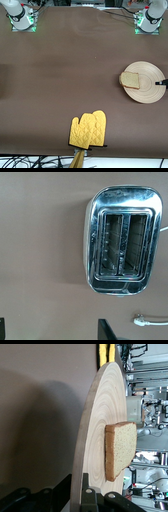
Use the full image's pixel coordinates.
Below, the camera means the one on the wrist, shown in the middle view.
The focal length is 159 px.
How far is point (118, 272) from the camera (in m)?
0.373
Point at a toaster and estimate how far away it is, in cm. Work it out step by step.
Location: (122, 240)
Edges: (115, 294), (126, 185)
Size in the image = sqrt((126 - 115)**2 + (294 - 185)**2) = 110 px
True size ~ 24.5 cm
Depth = focal length * true size / size in the image = 159 * 24.5 / 110 = 35.4 cm
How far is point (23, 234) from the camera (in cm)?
54.1
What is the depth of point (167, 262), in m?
0.541
